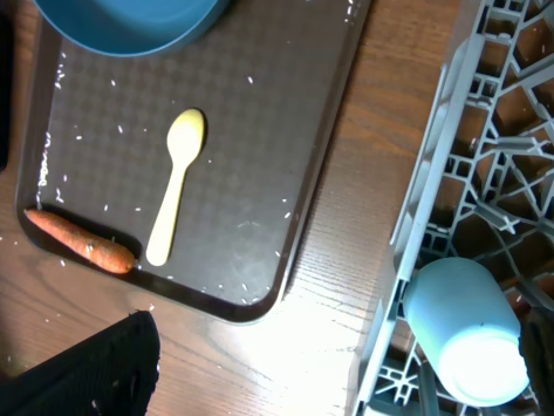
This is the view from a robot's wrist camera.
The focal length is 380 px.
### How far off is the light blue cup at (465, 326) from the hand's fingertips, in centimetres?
15.4 centimetres

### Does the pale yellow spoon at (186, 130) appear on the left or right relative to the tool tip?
left

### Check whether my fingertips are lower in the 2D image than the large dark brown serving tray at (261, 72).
yes

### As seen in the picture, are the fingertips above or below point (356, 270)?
below

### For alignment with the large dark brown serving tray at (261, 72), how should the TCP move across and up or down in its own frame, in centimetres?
6.6 centimetres to the left, then 3.6 centimetres up

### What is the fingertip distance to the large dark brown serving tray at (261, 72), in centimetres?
29.9 centimetres

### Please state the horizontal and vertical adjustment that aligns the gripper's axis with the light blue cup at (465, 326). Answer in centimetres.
7.8 centimetres to the right, then 8.7 centimetres down

